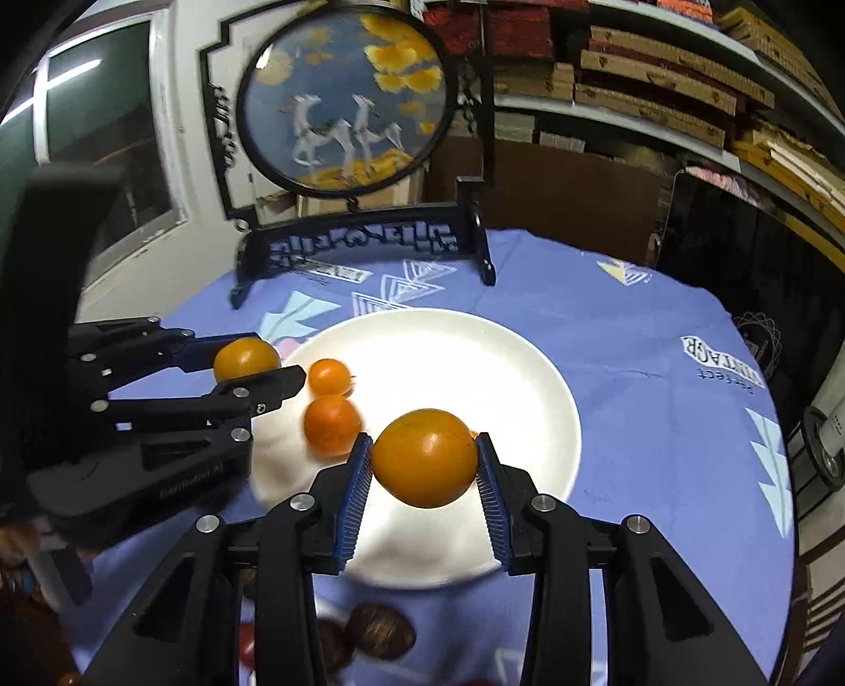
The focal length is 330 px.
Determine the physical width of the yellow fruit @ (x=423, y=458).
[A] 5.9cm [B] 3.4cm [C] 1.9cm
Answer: [B] 3.4cm
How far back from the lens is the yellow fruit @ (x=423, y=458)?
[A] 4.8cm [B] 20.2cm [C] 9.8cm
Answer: [C] 9.8cm
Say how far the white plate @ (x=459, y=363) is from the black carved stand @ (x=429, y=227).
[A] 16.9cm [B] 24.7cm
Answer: [B] 24.7cm
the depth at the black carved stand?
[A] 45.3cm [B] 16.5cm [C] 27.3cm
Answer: [A] 45.3cm
